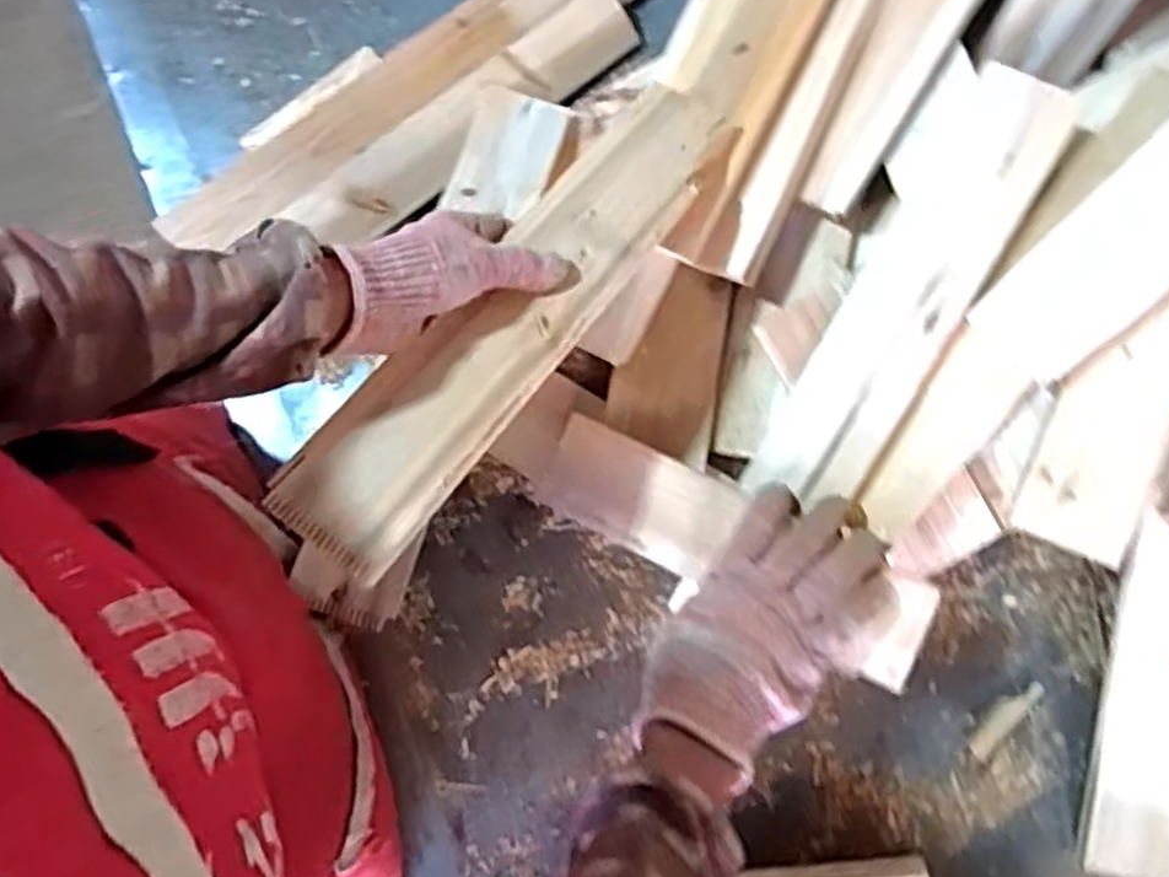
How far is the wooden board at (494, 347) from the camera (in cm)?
53.8
